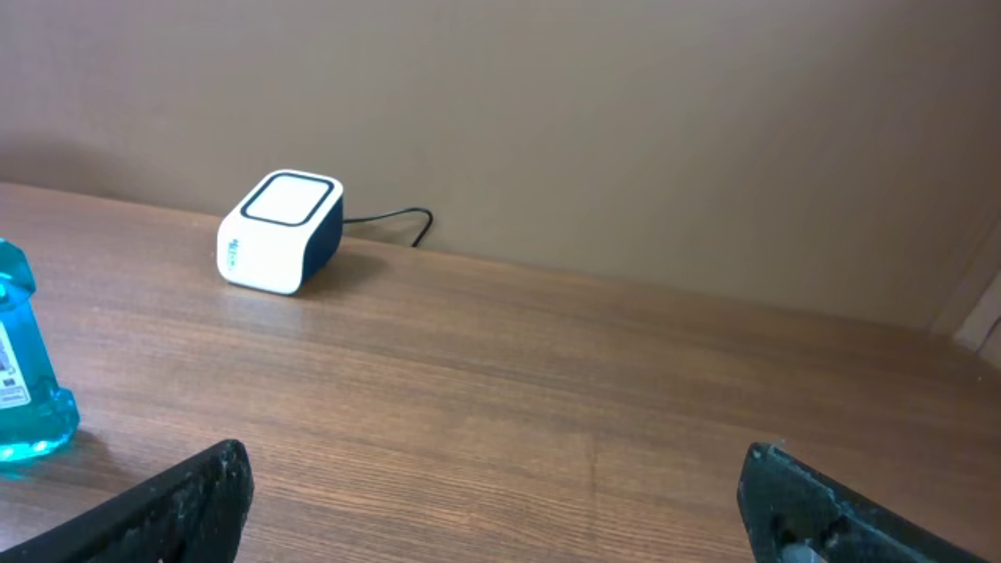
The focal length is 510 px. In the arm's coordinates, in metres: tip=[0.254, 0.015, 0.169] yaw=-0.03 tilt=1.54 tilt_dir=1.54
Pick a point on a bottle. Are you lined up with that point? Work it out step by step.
Bottle: pixel (39, 416)
Where the gripper would land if lowered straight down: below the image
Offset right in the image ≈ -0.237 m
Offset up in the image ≈ 0.147 m
Image right, in the arm's axes = (cos(yaw), sin(yaw)) = (cos(-0.03), sin(-0.03)) = (1.000, -0.030)
Image up, in the arm's axes = (-sin(yaw), cos(yaw)) = (0.030, 1.000)
Move = offset right · image right + offset up · image up = -0.237 · (1.000, -0.030) + 0.147 · (0.030, 1.000) = (-0.233, 0.154) m
New position = tip + move = (0.254, 0.015) + (-0.233, 0.154) = (0.021, 0.169) m
Length of the move = √((-0.233)² + 0.154²) = 0.279 m
Lined up (within 0.02 m)? 0.279 ≥ 0.02, so no
